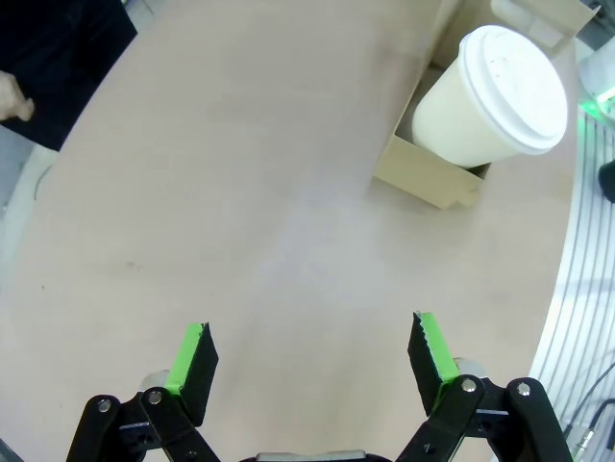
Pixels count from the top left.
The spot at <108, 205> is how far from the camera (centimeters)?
34.2 centimeters.

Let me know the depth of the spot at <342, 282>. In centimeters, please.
32.8 centimeters.

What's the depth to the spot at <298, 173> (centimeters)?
34.9 centimeters.

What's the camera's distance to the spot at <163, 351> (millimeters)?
313 millimeters.

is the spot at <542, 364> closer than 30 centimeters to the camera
Nope.

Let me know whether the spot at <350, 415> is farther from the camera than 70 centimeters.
Nope.

